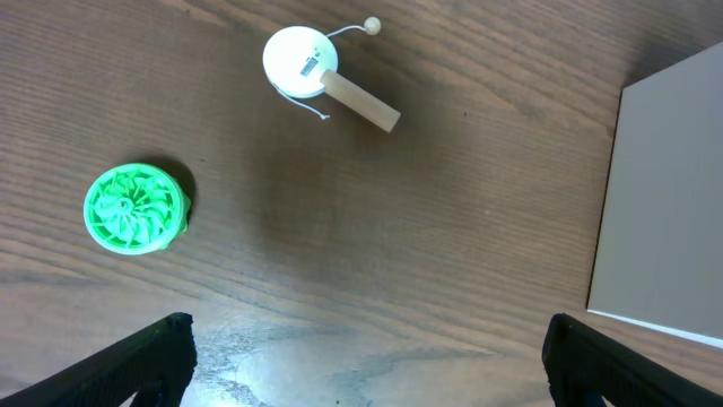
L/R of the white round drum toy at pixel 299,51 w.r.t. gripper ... Left
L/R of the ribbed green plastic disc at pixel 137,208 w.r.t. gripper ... Left
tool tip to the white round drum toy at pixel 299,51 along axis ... 193 mm
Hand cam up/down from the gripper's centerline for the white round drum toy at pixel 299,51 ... Up
